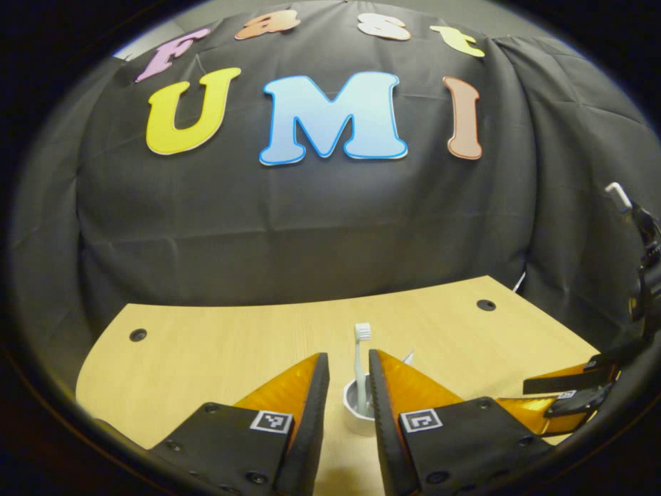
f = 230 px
[request] Identify the one closer to the camera: the spot at (528, 294) or the spot at (210, 259).
(A) the spot at (528, 294)
(B) the spot at (210, 259)
[reply] B
[request] Identify the one closer to the camera: the spot at (508, 166) or the spot at (443, 347).
(A) the spot at (508, 166)
(B) the spot at (443, 347)
[reply] B
[request] Identify the one closer to the camera: the spot at (478, 361) or the spot at (242, 136).
(A) the spot at (478, 361)
(B) the spot at (242, 136)
[reply] A
[request] how far away is the spot at (390, 134) from the camera in this shot
(A) 0.602 m
(B) 1.317 m
(C) 2.883 m
[reply] A
[request] how far is the spot at (242, 136) from the spot at (210, 259) in real life
(A) 0.910 m
(B) 0.419 m
[reply] B
[request] What's the distance between the spot at (478, 361) and the spot at (443, 347)?
(A) 0.089 m
(B) 0.024 m
(C) 0.172 m
(D) 0.046 m
[reply] A
